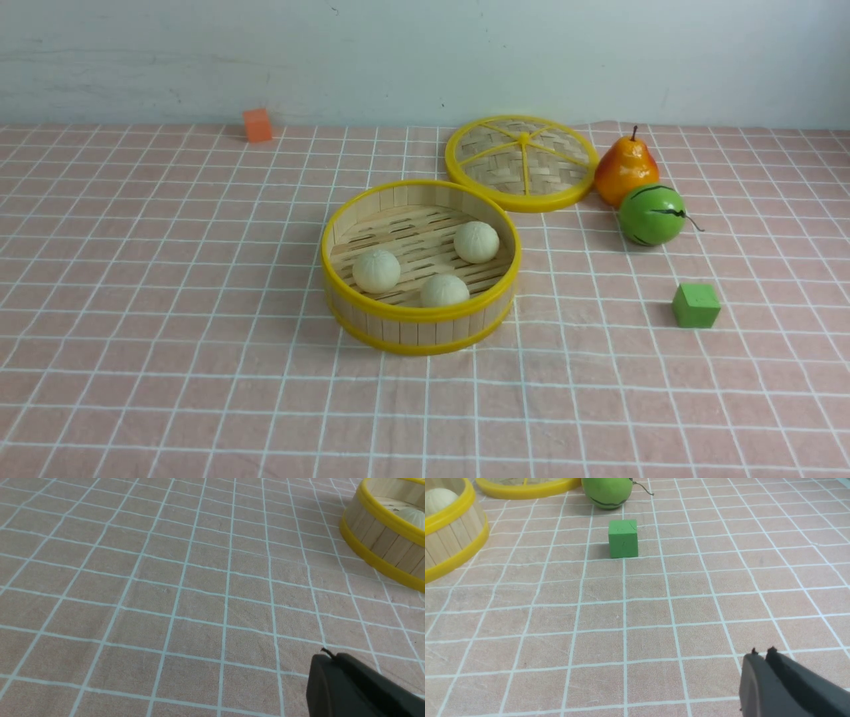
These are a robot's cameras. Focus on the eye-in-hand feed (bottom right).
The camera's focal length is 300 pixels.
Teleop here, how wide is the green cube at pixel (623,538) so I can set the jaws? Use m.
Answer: 0.036 metres
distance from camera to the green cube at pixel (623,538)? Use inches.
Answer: 14.5 inches
